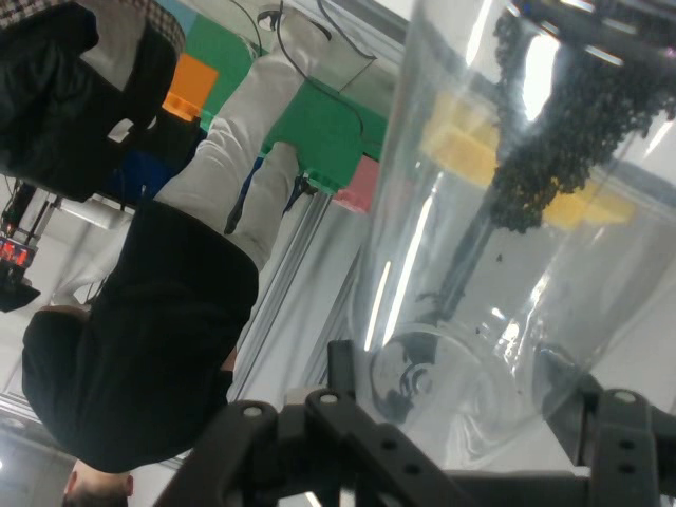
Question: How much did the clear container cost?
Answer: I can't tell its price from the photo.

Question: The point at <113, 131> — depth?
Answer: 1.40 metres

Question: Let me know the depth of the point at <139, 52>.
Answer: 1.30 metres

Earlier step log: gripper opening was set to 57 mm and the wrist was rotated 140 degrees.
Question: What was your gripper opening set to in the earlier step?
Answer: 57 mm

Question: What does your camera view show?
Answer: A gripper is at a clear container with dark granules inside, and people in dark tops and light trousers appear upside down in the background of an indoor workspace.

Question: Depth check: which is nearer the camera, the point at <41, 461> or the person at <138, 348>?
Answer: the person at <138, 348>

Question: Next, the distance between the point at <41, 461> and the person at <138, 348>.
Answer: 2.70 metres

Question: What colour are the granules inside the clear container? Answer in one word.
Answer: Black

